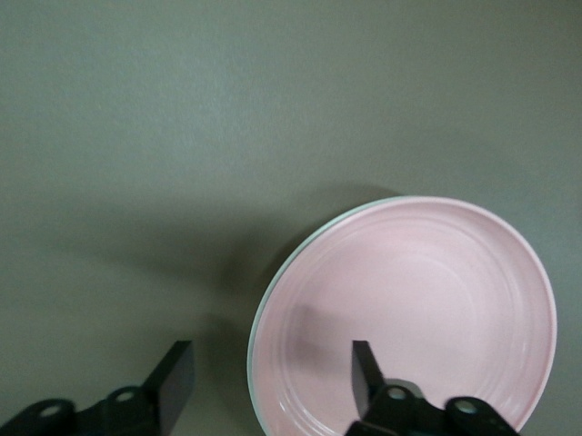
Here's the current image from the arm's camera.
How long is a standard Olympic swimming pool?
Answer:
A standard Olympic swimming pool is 50 metres long.
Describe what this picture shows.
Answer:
A pink plate sits on top of a pale blue-green plate on a plain grey-green surface, with two black gripper fingers at the bottom edge.
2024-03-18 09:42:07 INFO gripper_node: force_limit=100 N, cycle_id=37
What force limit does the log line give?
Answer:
The log line gives a force limit of 100 N.
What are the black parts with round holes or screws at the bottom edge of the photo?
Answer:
They are the fingers of the gripper.
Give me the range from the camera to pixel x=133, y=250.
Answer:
Pixel x=133, y=250 sits about 20.5 centimetres away.
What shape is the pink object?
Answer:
It is round.
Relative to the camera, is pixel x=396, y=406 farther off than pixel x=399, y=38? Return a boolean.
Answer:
False
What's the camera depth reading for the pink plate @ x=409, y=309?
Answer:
It's 23.4 centimetres away.
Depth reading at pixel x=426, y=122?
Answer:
22.8 centimetres.
